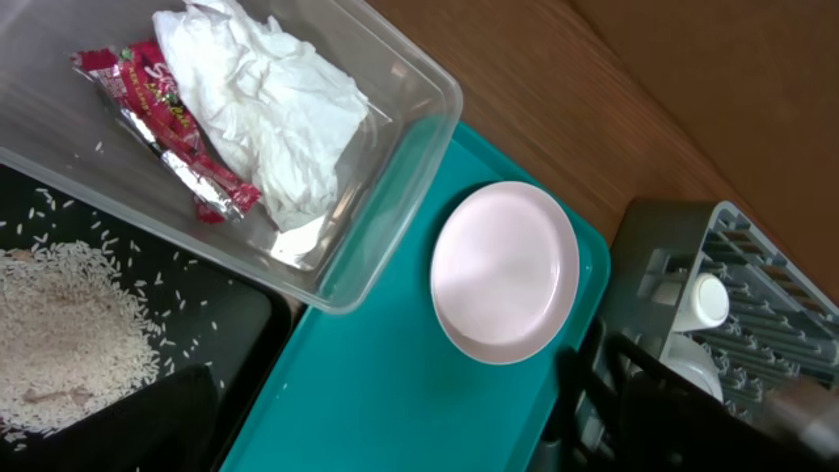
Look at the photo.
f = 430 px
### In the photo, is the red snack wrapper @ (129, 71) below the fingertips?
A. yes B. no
B. no

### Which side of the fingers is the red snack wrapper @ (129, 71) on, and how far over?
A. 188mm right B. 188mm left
B. 188mm left

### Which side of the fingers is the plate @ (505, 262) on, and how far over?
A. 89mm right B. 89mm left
A. 89mm right

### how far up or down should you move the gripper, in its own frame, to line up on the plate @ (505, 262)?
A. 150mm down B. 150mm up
A. 150mm down

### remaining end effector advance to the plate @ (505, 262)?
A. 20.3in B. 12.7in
B. 12.7in

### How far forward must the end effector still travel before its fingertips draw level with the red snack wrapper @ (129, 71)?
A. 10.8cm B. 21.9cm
B. 21.9cm

